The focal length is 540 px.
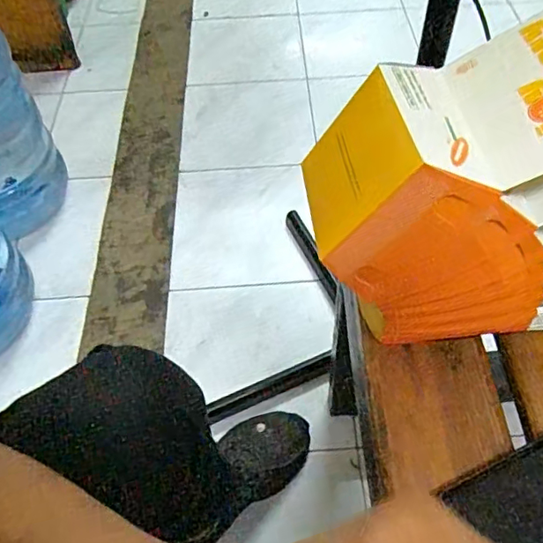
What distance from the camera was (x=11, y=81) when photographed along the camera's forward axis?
91.2 cm

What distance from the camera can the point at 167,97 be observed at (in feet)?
4.36

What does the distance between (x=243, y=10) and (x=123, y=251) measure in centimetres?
91.6

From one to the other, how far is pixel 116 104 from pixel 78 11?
1.586 feet

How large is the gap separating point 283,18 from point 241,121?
0.46 metres

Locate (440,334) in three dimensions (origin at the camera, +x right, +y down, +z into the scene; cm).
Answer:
(12.1, 4.5, 38.1)

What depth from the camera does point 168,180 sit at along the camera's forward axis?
117.5cm

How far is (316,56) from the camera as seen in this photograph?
164.7 centimetres

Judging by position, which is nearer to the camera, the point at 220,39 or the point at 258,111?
the point at 258,111

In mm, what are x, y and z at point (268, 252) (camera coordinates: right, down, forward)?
(-3, -37, 1033)

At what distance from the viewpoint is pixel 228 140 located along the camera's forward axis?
1257 mm

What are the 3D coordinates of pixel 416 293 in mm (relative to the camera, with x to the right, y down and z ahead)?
(91, 14, 332)

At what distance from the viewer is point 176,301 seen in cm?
97.3

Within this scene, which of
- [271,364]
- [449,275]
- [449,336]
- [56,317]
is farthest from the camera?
[56,317]

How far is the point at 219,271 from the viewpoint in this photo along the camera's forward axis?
101.8cm

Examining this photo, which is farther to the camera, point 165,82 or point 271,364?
point 165,82

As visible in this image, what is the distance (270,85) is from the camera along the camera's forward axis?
1.39 metres

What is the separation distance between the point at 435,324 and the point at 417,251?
0.08m

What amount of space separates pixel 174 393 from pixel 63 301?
65.4cm

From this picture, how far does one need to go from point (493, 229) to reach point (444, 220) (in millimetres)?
28

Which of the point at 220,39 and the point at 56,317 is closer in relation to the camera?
the point at 56,317

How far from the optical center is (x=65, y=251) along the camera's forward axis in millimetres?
1054

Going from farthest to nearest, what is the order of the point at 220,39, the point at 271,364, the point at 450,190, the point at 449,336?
the point at 220,39
the point at 271,364
the point at 449,336
the point at 450,190
